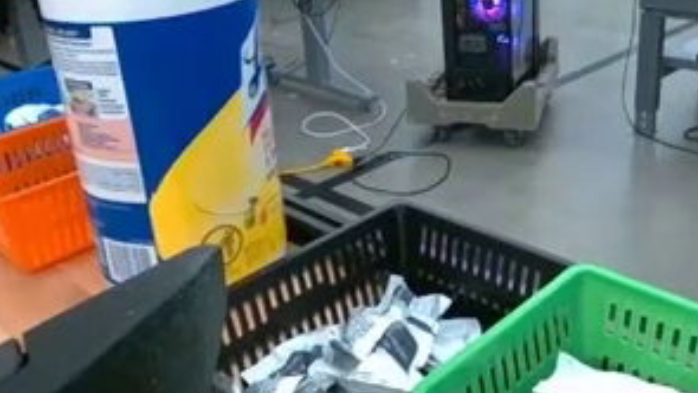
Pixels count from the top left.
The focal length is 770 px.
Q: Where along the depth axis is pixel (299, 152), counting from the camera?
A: It's roughly 2680 millimeters from the lens.
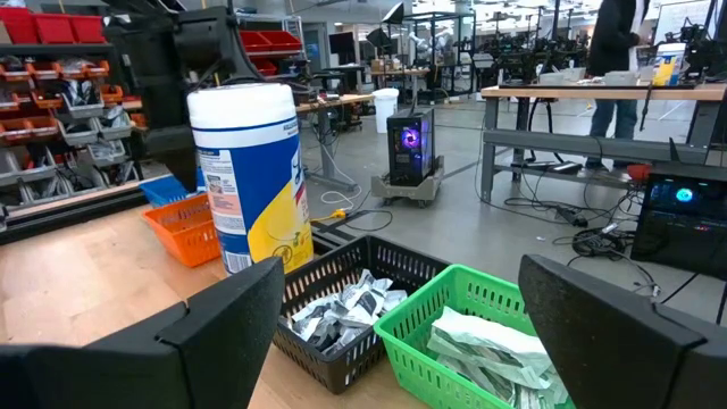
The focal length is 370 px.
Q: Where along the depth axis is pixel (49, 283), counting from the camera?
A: It's roughly 449 millimeters from the lens.
